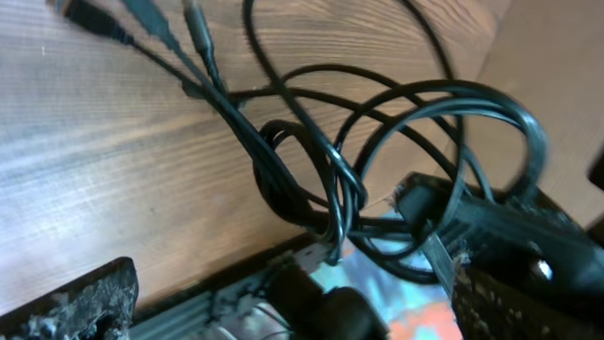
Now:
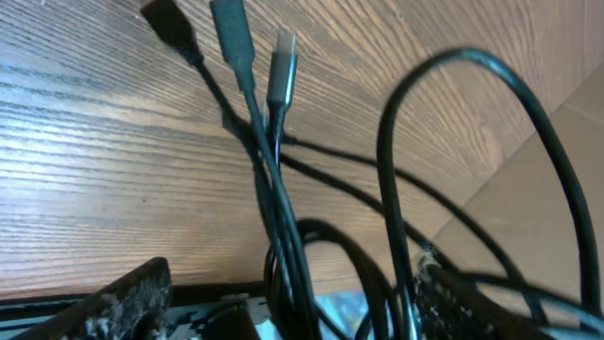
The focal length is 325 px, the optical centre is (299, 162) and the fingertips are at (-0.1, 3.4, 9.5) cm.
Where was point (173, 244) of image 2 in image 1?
[201, 235]
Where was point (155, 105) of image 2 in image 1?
[112, 122]
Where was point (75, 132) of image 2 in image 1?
[52, 177]
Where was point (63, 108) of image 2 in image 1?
[30, 160]
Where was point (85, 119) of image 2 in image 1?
[55, 161]
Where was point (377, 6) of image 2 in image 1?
out of view
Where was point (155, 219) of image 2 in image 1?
[172, 221]
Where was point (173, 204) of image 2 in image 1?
[181, 202]
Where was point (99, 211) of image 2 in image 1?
[117, 235]
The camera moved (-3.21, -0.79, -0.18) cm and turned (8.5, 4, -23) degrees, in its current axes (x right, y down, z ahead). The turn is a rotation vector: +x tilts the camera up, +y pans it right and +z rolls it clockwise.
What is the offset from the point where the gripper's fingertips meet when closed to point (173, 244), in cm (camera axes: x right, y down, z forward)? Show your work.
In image 1: (201, 235)
Lens distortion: small
Corrected for the turn = (201, 235) rotated by (-8.5, -4, 23) degrees = (140, 237)
Parallax in x = 140 - 173 = -33 px
Pixels from centre = 140 - 299 = -159 px
Depth = (focal length * move right - pixels from centre * move ahead) / parallax = (325 * (-3.21) - (-159) * (-0.18)) / (-33) = (-1043.25 - 28.62) / (-33) = -1071.87 / (-33) = 32.5 cm
Right of the camera = (x - centre x) * depth / focal length = (173 - 299) * 32.5 / 325 = -12.6 cm
Down from the camera = (y - centre y) * depth / focal length = (244 - 162) * 32.5 / 325 = 8.2 cm
From the fingertips = (right, down, depth) - fingertips = (-12.6, 8.2, 32.5) - (-0.1, 3.4, 9.5) = (-12.5, 4.8, 23.0) cm
If I closed now, would that point be between the fingertips? no
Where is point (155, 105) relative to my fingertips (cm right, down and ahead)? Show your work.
In image 1: (112, 122)
Lens distortion: small
Corrected for the turn = (112, 122) rotated by (-8.5, -4, 23) degrees = (108, 93)
Parallax in x = 108 - 155 = -47 px
Pixels from centre = 108 - 299 = -191 px
Depth = (focal length * move right - pixels from centre * move ahead) / parallax = (325 * (-3.21) - (-191) * (-0.18)) / (-47) = (-1043.25 - 34.38) / (-47) = -1077.63 / (-47) = 22.9 cm
Right of the camera = (x - centre x) * depth / focal length = (155 - 299) * 22.9 / 325 = -10.1 cm
Down from the camera = (y - centre y) * depth / focal length = (105 - 162) * 22.9 / 325 = -4.0 cm
From the fingertips = (right, down, depth) - fingertips = (-10.1, -4.0, 22.9) - (-0.1, 3.4, 9.5) = (-10.0, -7.4, 13.4) cm
If I closed now, would that point be between the fingertips? no
